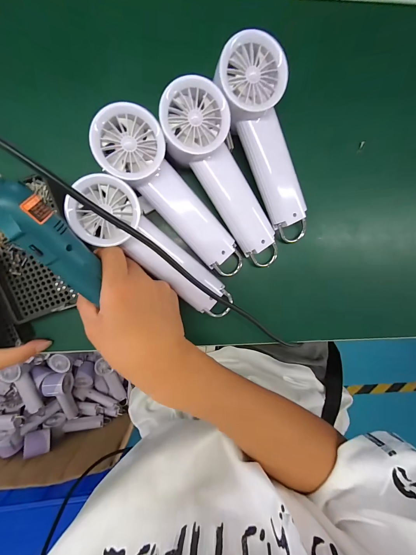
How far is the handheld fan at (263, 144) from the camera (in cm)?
25.8
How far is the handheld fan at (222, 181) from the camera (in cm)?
25.8
